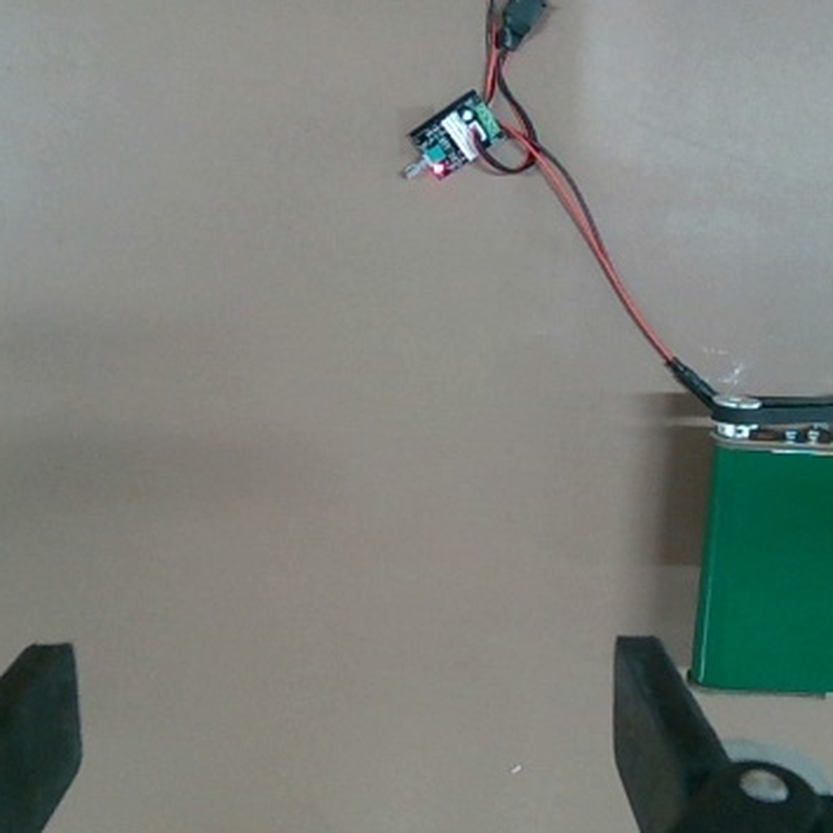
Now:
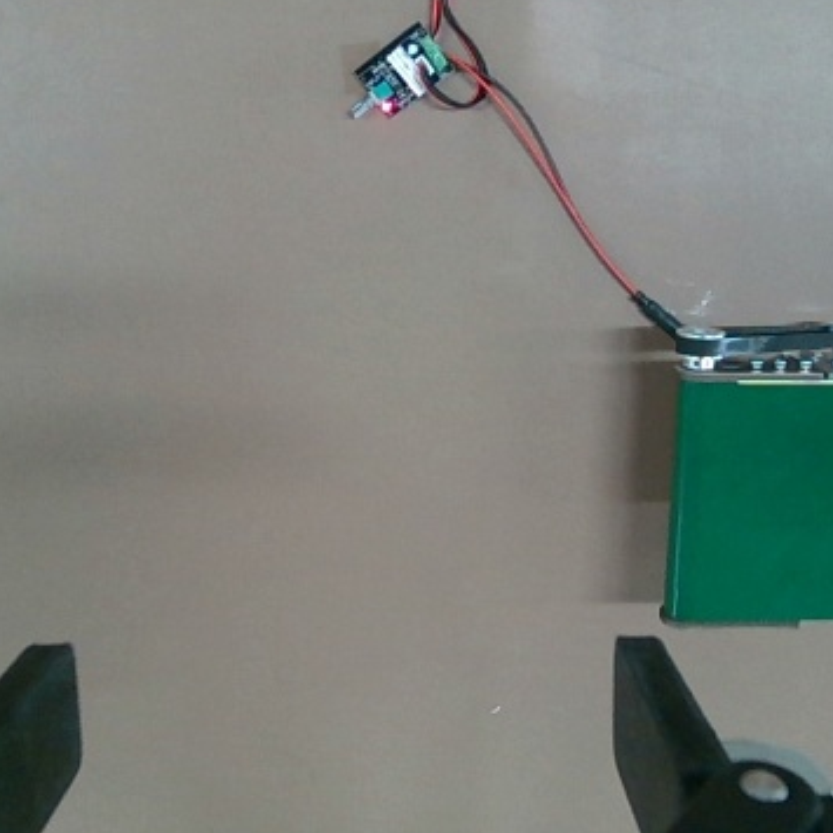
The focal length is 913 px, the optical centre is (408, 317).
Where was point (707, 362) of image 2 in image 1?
[742, 430]
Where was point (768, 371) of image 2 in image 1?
[801, 442]
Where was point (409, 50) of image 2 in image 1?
[463, 116]
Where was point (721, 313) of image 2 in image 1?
[754, 382]
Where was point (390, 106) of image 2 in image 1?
[442, 168]
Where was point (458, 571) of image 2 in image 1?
[485, 626]
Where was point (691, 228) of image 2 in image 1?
[727, 298]
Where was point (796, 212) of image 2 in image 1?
[829, 287]
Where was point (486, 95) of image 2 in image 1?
[535, 161]
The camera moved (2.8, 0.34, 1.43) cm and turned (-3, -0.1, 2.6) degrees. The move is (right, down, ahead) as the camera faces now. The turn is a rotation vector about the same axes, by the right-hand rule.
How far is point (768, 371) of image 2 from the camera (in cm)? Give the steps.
In image 1: (801, 442)
Lens distortion: small
With the camera's turn undone = (801, 442) rotated by (3, 0.1, -2.6) degrees = (805, 376)
Disparity in x = 805 - 768 = 37 px
Pixels from centre = 805 - 408 = 397 px
Depth = (focal length × move right - pixels from centre × move ahead) / disparity = (913 × 2.8 - 397 × 1.43) / 37 = (2556.4 - 567.71) / 37 = 1988.69 / 37 = 53.7 cm
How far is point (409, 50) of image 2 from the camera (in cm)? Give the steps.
In image 1: (463, 116)
Lens distortion: small
With the camera's turn undone = (463, 116) rotated by (3, 0.1, -2.6) degrees = (455, 63)
Disparity in x = 455 - 409 = 46 px
Pixels from centre = 455 - 408 = 47 px
Depth = (focal length × move right - pixels from centre × move ahead) / disparity = (913 × 2.8 - 47 × 1.43) / 46 = (2556.4 - 67.21) / 46 = 2489.19 / 46 = 54.1 cm
